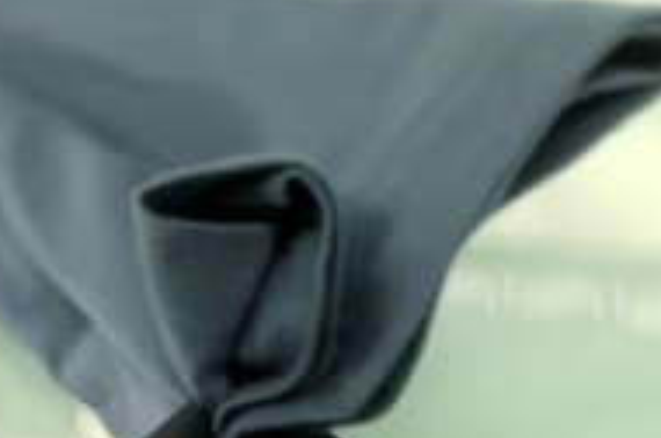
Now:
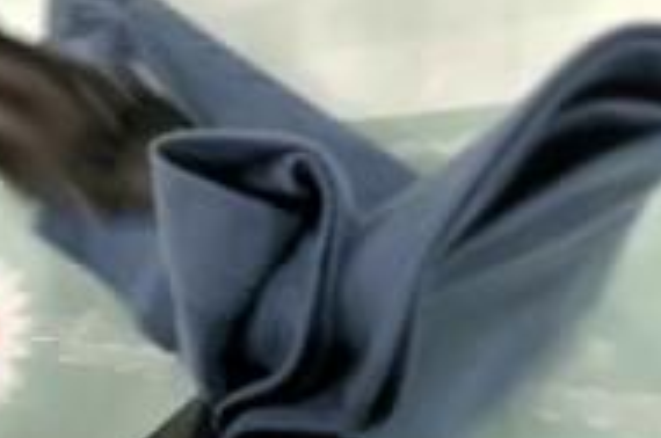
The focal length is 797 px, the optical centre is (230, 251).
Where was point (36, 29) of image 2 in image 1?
out of view
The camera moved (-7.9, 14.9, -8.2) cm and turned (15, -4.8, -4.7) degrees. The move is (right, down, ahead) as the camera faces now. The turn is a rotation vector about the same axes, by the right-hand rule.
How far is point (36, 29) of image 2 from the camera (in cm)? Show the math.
Match in image 1: out of view, so can't triangulate
Depth by eye ≈ 61.3 cm
